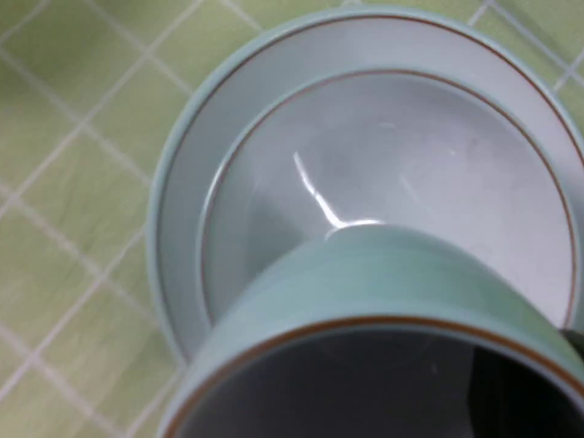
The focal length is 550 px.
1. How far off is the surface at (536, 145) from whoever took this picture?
0.22m
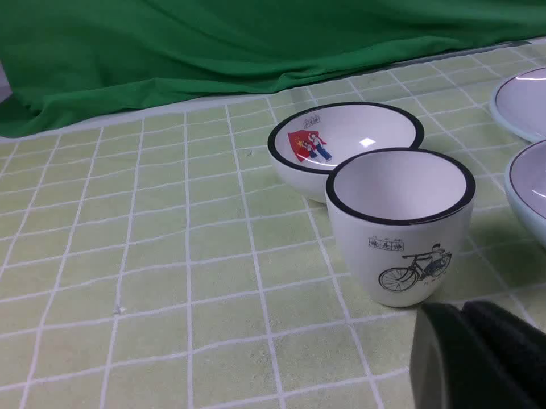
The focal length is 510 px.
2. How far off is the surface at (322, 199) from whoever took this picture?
0.37m
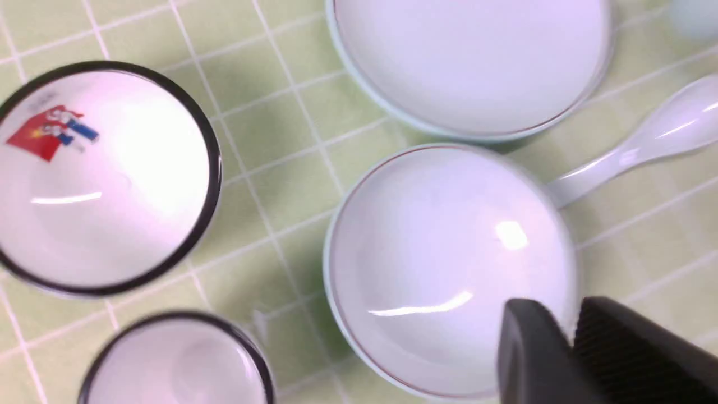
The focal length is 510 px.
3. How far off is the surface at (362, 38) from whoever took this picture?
0.32m
